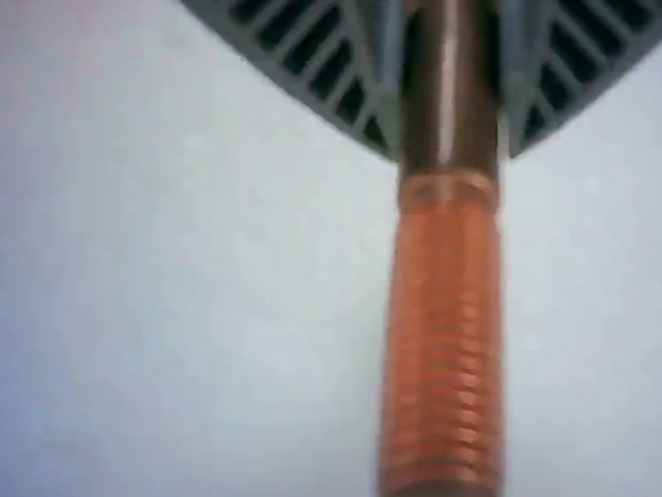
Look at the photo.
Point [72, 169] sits 160 millimeters from the camera.
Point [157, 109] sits 155 millimeters from the camera.
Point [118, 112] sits 154 millimeters from the camera.
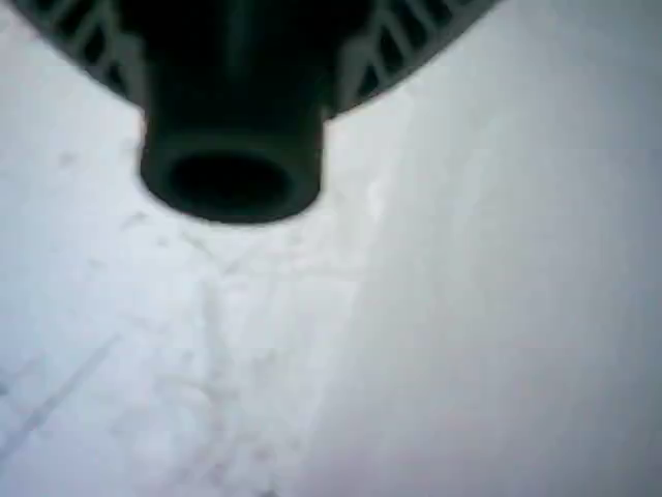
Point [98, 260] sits 217 millimeters from the camera.
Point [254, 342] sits 235 millimeters from the camera.
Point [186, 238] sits 213 millimeters from the camera.
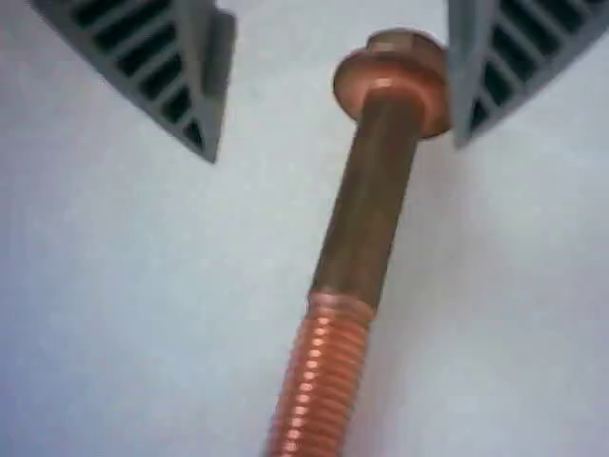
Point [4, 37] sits 118 millimeters from the camera.
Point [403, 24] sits 136 millimeters from the camera.
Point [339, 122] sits 149 millimeters from the camera.
